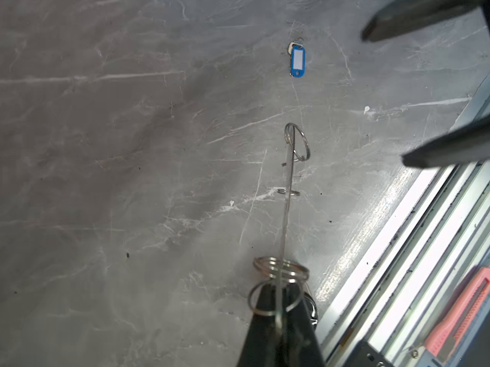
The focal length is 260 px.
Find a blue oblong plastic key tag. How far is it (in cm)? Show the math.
Location: (298, 51)
Endpoints: (297, 45), (297, 77)
Apparent size = 77 − 45 = 32 px
True size ≈ 4.9 cm
Distance from the camera = focal length × true size ÷ apparent size = 260 × 4.9 ÷ 32 = 39.8 cm
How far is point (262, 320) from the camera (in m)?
0.074
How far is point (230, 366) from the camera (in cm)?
35.2
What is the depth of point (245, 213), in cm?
37.8
